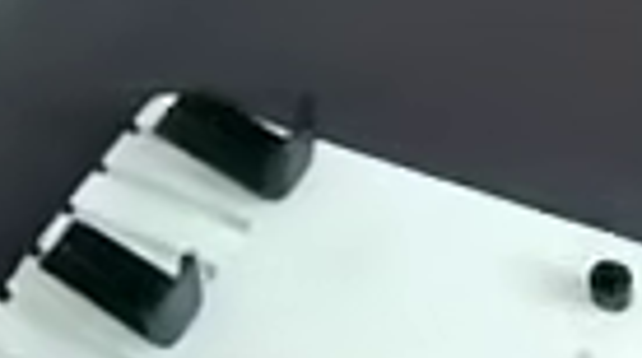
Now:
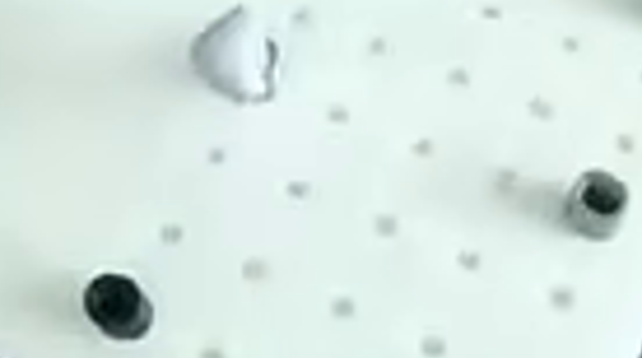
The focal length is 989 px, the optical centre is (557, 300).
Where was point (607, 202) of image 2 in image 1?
out of view
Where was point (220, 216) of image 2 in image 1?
out of view
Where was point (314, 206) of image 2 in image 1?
out of view
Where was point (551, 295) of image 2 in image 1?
out of view
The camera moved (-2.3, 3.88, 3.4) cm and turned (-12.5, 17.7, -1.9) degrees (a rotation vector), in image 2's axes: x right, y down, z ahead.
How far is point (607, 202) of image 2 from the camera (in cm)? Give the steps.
In image 1: out of view, so can't triangulate
Depth ≈ 20.5 cm
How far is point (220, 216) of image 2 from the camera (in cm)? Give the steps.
In image 1: out of view, so can't triangulate
Depth ≈ 19.8 cm
